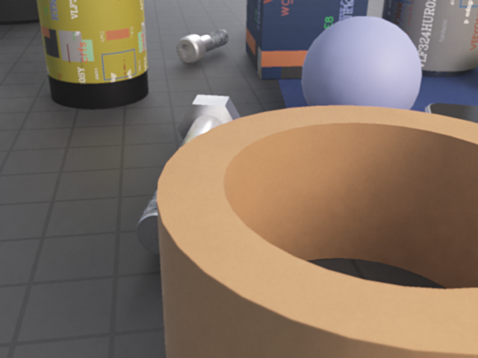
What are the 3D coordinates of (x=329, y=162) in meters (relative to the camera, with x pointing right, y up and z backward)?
(0.027, 0.005, -0.165)

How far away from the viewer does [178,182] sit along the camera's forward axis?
4.90 inches

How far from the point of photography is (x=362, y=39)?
0.790ft

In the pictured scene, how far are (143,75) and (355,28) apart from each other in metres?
0.128

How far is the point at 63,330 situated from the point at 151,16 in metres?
0.434

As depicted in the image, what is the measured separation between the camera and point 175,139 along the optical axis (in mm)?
267

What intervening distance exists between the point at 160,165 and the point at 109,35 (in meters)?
0.090

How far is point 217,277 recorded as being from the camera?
9.4 centimetres

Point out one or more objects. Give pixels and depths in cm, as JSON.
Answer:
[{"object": "ball", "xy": [362, 66], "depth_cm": 23.8}]

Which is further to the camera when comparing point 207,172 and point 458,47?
point 458,47

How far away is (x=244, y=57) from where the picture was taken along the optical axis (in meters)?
0.406

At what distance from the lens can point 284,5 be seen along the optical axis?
0.334 metres

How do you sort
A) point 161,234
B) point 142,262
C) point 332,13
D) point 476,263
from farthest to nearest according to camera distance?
point 332,13, point 142,262, point 476,263, point 161,234

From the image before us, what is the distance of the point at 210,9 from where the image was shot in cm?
57.3

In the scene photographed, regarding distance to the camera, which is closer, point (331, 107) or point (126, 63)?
point (331, 107)

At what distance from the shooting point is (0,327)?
150 mm

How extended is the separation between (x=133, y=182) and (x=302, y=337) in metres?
0.153

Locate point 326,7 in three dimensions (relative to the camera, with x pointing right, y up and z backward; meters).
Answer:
(0.054, 0.106, -0.338)
